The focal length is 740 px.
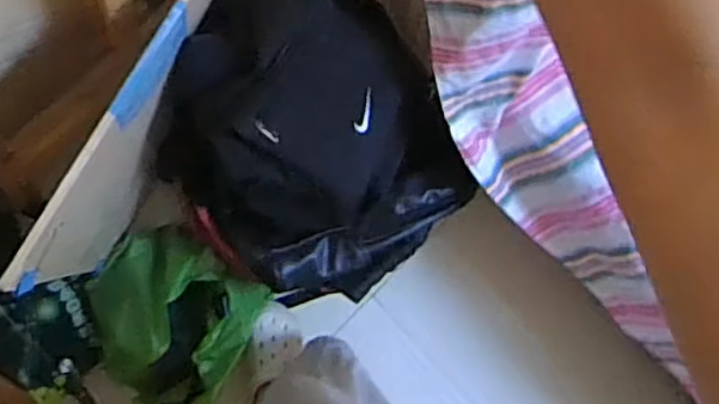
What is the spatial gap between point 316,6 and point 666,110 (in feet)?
2.24

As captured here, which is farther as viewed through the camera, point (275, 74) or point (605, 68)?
point (275, 74)

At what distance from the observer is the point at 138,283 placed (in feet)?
4.01

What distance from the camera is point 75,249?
3.605 feet

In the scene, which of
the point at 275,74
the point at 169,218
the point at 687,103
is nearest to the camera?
the point at 687,103

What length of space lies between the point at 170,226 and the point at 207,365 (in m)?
0.24

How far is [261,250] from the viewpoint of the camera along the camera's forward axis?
1.09 m

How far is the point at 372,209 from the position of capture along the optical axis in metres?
1.13

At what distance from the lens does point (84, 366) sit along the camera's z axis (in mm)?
1271

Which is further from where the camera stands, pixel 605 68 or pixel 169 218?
pixel 169 218

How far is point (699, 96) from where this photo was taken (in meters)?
0.26

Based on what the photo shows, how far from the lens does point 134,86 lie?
761mm

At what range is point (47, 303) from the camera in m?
1.25

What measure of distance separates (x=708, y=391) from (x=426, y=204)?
94.4cm

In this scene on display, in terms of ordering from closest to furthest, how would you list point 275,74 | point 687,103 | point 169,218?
point 687,103
point 275,74
point 169,218

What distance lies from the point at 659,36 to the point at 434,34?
68.3 cm

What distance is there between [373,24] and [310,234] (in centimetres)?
32.6

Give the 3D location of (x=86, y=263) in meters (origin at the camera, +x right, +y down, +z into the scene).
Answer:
(-0.433, 0.095, 1.160)

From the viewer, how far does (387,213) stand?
114.7 centimetres

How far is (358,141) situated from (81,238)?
44.8 centimetres

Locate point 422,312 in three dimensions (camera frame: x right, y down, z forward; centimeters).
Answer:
(11.5, 20.6, 146.3)

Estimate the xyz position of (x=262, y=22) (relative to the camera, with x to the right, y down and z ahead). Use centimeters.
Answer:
(-11.8, -21.6, 86.5)
